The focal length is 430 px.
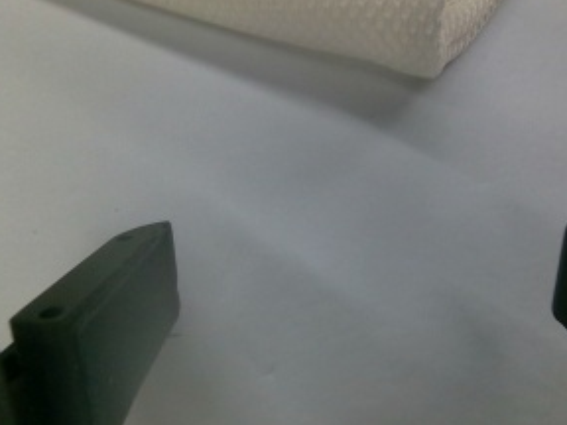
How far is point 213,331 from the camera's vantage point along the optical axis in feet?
0.391

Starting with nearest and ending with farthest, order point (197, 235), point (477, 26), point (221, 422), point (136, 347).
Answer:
point (136, 347)
point (221, 422)
point (197, 235)
point (477, 26)

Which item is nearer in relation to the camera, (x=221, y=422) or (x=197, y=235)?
(x=221, y=422)

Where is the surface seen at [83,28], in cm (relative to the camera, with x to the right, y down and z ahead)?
(-7.2, -6.7, 16.4)

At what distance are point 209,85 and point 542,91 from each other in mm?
122

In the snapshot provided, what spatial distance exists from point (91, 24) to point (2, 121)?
4.8 cm

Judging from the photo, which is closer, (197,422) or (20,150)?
(197,422)

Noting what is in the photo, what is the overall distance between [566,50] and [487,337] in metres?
0.122

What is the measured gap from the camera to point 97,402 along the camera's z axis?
65mm

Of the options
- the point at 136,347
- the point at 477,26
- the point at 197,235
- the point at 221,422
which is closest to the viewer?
the point at 136,347

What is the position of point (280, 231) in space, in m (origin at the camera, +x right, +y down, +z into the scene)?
(0.000, 0.006, 0.130)

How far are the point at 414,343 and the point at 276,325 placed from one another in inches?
1.52

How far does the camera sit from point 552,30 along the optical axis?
163 millimetres

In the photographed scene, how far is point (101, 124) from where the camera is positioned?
14.7cm

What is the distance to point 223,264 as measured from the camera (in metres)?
0.127

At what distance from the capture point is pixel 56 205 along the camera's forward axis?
13.5 cm

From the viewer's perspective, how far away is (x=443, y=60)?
15.2cm

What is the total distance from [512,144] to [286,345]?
102mm

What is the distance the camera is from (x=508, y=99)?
0.490 ft

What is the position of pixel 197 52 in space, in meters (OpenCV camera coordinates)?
(-0.031, -0.058, 0.159)

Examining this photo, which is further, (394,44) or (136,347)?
(394,44)

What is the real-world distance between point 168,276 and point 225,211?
4.4 cm

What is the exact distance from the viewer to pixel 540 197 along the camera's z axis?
0.437ft
